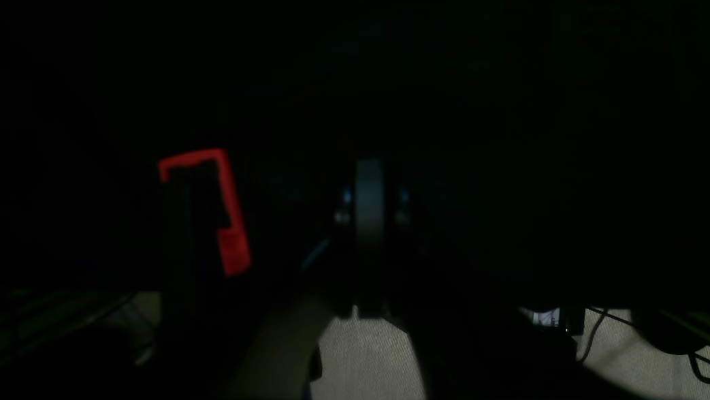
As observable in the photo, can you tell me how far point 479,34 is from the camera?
14.8cm

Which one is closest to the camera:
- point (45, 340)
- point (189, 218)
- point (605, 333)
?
point (189, 218)

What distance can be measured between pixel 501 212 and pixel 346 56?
0.301 feet

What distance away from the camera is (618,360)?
0.863 metres

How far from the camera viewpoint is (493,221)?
0.506 feet

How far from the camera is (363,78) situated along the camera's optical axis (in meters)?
0.154

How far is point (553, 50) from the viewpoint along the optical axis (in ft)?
0.477

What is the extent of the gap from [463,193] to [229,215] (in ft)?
0.327

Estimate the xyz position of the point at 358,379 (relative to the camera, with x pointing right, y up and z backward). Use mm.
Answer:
(9, -469, -961)

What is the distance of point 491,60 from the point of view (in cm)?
14.8

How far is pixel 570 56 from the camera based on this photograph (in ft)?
0.476

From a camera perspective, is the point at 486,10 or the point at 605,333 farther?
the point at 605,333

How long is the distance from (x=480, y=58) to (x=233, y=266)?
0.135m

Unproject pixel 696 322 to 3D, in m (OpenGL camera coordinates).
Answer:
(0.385, -0.138, -0.398)

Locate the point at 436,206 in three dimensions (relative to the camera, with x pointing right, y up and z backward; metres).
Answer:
(0.035, -0.003, -0.156)

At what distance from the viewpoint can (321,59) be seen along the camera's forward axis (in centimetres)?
15.5

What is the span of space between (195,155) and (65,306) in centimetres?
53.8

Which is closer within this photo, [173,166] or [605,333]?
[173,166]

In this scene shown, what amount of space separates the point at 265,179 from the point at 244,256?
35 millimetres

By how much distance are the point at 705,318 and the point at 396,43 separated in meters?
0.481

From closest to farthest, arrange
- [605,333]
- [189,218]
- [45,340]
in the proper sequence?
[189,218]
[45,340]
[605,333]

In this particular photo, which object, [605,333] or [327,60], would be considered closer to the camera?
[327,60]

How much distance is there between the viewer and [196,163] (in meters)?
0.158
